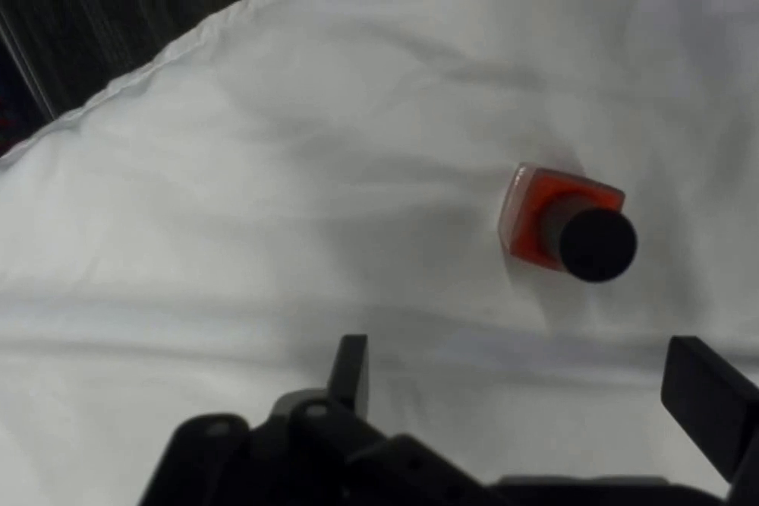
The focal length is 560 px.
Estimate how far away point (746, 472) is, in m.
0.089
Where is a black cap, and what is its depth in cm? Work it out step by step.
Position in the image: (597, 236)
Edge pixels: (558, 245), (637, 245)
Size in pixels = 637 - 558 = 79 px
True size ≈ 1.7 cm
Distance from the camera = focal length * true size / size in pixels = 560 * 1.7 / 79 = 12.1 cm
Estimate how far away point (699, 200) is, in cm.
19.4
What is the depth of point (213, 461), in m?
0.098
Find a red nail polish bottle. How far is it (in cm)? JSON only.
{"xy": [567, 230], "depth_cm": 12.5}
